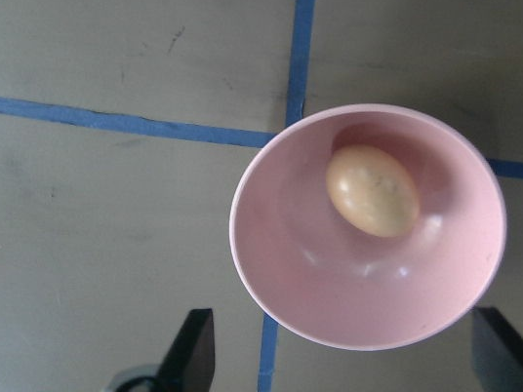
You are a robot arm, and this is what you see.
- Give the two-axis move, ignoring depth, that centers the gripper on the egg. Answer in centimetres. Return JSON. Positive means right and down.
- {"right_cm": 2.4, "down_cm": -3.3}
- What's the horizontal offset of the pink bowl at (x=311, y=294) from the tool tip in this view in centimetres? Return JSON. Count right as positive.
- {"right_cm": -0.9}
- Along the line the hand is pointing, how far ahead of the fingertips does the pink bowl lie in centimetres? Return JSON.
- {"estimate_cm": 9.7}
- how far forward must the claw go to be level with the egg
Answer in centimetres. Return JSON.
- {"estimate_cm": 8.2}
